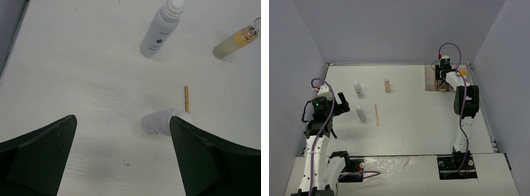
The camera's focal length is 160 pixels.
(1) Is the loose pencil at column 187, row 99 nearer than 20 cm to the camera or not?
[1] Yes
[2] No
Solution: 2
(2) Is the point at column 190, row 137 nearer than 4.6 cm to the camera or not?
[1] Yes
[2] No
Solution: 2
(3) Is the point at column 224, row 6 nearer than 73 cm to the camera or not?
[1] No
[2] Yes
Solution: 2
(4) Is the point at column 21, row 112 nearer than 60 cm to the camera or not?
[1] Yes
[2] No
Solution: 1
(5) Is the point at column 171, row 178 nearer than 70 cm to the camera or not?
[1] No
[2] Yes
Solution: 2
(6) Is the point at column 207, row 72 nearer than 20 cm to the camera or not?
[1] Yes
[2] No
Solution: 2
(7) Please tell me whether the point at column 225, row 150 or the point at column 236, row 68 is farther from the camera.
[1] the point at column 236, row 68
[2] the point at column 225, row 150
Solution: 1
